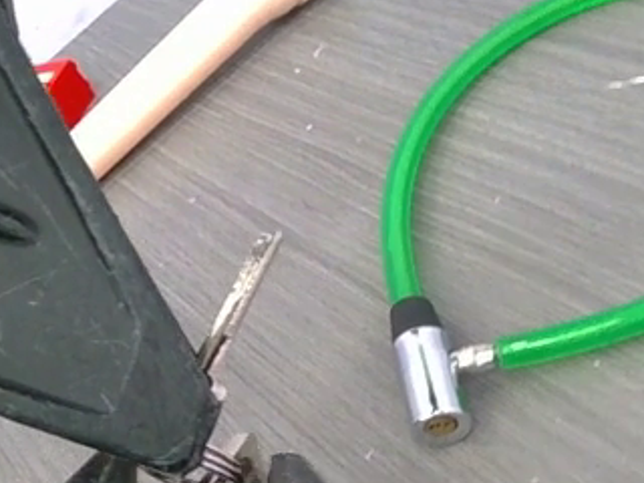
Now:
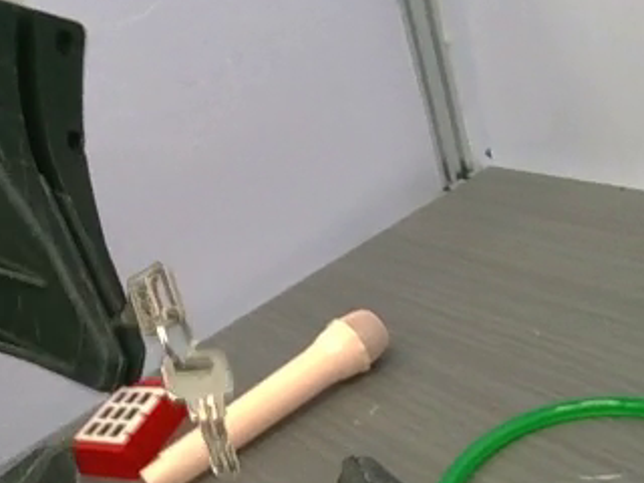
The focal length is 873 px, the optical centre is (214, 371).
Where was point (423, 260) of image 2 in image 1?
out of view
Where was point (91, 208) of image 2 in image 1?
moved
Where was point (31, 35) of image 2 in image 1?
moved
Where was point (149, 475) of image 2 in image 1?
hidden
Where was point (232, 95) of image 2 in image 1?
out of view
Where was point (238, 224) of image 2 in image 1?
out of view
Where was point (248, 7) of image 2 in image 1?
out of view
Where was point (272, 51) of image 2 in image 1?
out of view
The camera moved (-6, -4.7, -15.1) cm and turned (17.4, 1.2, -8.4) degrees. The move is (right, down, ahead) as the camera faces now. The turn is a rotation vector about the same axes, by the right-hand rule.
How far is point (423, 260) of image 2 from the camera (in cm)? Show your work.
Same point in image 1: out of view, so can't triangulate
Depth ~ 83.5 cm
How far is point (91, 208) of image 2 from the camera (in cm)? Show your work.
Same point in image 1: it moved, so can't triangulate
Depth ~ 26.6 cm
